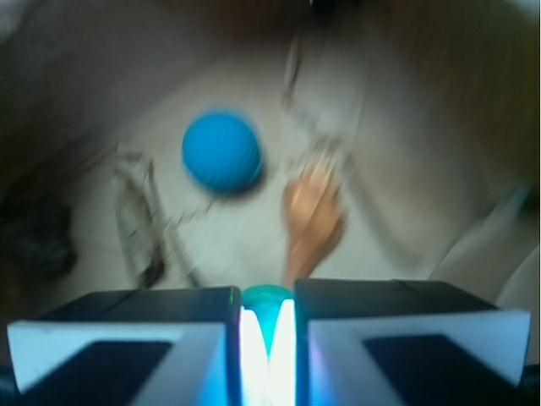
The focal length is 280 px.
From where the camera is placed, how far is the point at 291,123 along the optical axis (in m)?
0.16

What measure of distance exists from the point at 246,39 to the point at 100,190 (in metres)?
0.13

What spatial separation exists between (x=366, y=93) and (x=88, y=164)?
0.556 feet

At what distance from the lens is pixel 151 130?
166 millimetres

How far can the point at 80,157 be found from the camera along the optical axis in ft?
0.54

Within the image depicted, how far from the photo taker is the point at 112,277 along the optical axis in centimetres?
15.2

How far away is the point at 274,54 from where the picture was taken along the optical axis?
165 mm

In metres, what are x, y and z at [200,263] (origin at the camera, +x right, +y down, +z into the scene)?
(-0.030, 0.030, 0.147)

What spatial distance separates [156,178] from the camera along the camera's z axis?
159 mm

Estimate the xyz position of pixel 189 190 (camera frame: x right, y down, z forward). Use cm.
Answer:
(-3.8, -0.9, 15.5)

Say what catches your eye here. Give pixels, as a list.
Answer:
- green ball (267, 307)

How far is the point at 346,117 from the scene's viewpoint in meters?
0.15

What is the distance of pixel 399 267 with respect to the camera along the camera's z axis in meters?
0.14

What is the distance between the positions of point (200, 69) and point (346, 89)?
0.09 metres

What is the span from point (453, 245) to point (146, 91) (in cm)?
18.9
